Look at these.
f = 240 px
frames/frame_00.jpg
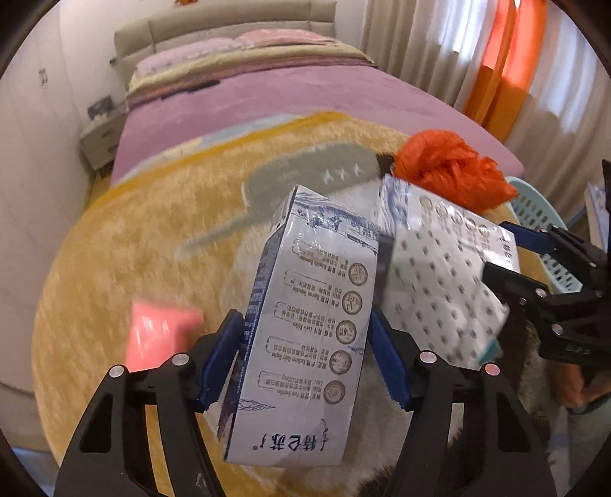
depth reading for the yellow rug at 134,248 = 16 centimeters
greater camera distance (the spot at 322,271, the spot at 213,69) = the spot at 213,69
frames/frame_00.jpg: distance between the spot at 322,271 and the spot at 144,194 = 20 centimeters
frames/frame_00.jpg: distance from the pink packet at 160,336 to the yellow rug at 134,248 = 9 centimeters
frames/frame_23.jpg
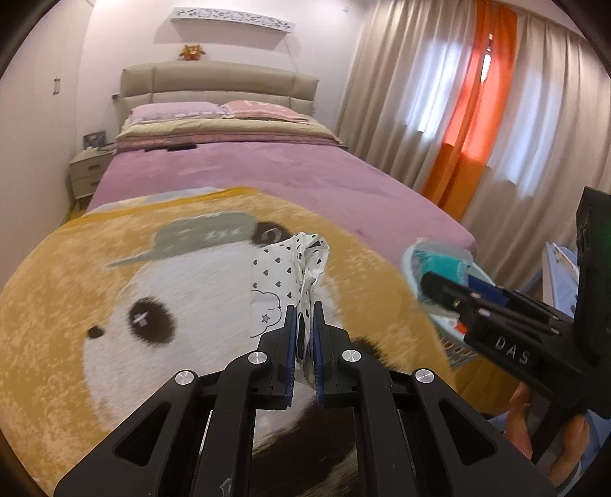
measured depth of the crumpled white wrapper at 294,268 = 13 centimeters
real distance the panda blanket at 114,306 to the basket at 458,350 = 44 centimeters
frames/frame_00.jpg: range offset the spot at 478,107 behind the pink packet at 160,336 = 109 centimeters
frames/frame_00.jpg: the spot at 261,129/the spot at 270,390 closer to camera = the spot at 270,390
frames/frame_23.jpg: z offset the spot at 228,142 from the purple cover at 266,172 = 34 centimeters
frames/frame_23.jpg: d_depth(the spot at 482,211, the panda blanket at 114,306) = 128 centimeters
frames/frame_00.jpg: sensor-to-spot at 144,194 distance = 19 centimeters
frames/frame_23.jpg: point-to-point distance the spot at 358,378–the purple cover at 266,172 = 107 centimeters
